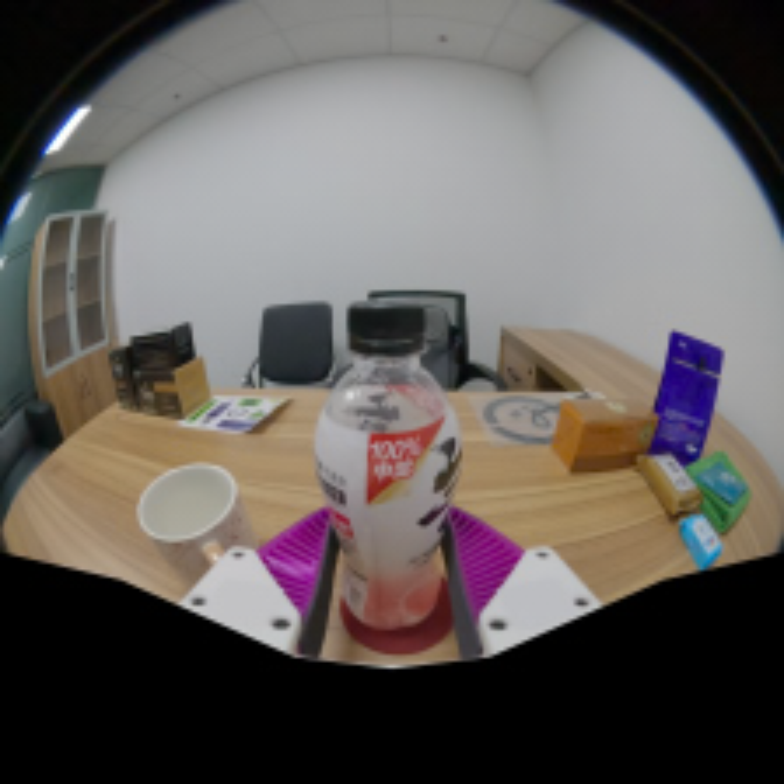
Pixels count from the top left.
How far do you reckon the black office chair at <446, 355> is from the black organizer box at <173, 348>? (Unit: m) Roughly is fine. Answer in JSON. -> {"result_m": 0.92}
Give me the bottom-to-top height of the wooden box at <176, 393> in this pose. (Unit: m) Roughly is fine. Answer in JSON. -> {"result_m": 0.08}
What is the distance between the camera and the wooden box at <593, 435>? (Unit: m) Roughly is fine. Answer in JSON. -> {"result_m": 0.31}
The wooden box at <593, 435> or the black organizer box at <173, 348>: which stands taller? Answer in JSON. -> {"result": "black organizer box"}
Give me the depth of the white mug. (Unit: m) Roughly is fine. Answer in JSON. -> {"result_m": 0.21}
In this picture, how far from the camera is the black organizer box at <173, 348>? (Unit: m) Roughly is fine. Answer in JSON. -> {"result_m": 0.43}
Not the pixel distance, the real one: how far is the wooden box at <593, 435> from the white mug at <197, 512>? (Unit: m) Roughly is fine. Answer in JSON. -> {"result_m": 0.43}
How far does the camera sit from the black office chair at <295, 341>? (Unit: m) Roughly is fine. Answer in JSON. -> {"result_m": 1.39}
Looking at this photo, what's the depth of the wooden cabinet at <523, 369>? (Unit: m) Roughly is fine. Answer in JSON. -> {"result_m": 1.02}
